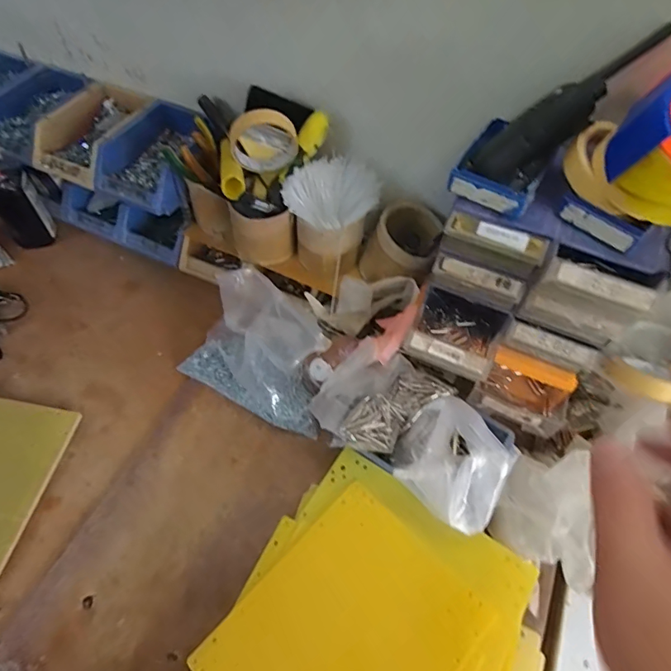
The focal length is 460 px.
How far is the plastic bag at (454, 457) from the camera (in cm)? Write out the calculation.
Edge pixels: (404, 433), (498, 501)
Actual size ≈ 12.9 cm
Apparent size = sqrt((498 - 404)^2 + (501 - 433)^2) = 116 px
Distance from the camera = focal length * actual size / apparent size = 460 * 12.9 / 116 = 51.2 cm
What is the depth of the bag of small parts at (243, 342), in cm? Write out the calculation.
Edge pixels: (184, 360), (317, 436)
Actual size ≈ 21.3 cm
Apparent size = sqrt((317 - 184)^2 + (436 - 360)^2) = 153 px
Distance from the camera = focal length * actual size / apparent size = 460 * 21.3 / 153 = 64.0 cm
